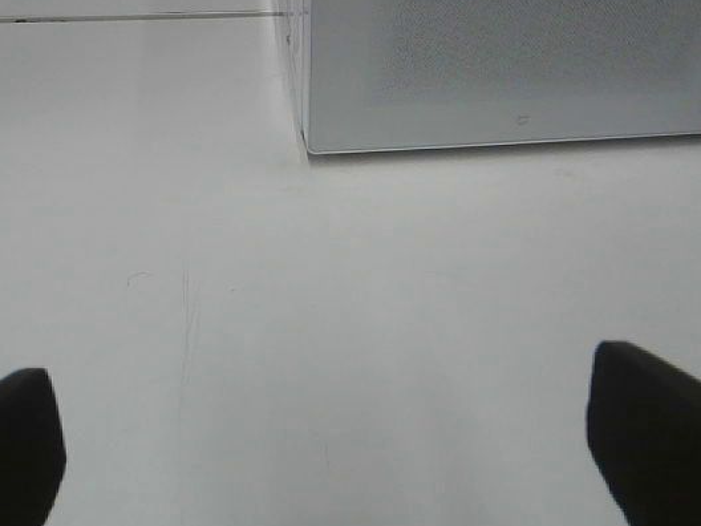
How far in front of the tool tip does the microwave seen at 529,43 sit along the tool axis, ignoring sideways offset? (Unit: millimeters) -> 387
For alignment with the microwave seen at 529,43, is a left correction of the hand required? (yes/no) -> No.
